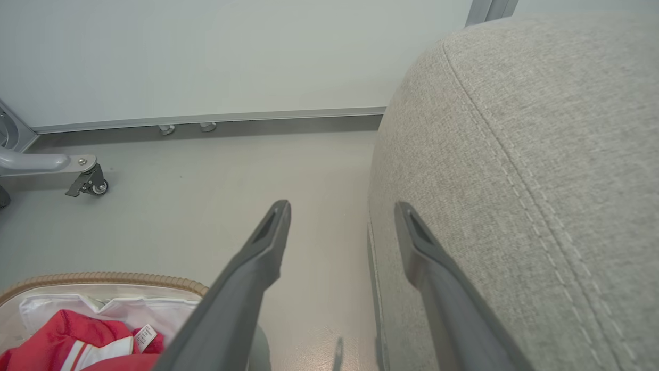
Is the separation between the spot at pixel x=521, y=98 and the camera under 90 millimeters? (Y/N)
N.
Tell me if the spot at pixel x=534, y=233 is nearer to the camera than 200 millimeters. (Y/N)
Y.
Please estimate how far the spot at pixel x=563, y=353 lies from the seat at x=524, y=156.
81 millimeters.
Looking at this photo, is the seat at x=524, y=156 or the caster at x=91, y=183 farther from where the picture was taken?
The caster.
Which is further off, the spot at pixel x=138, y=334 or the spot at pixel x=365, y=261?
The spot at pixel x=365, y=261.
distance camera the spot at pixel x=234, y=67
498 millimeters.
Check if the spot at pixel x=327, y=26 is closer to camera than the spot at pixel x=563, y=353. (Y/N)
N.
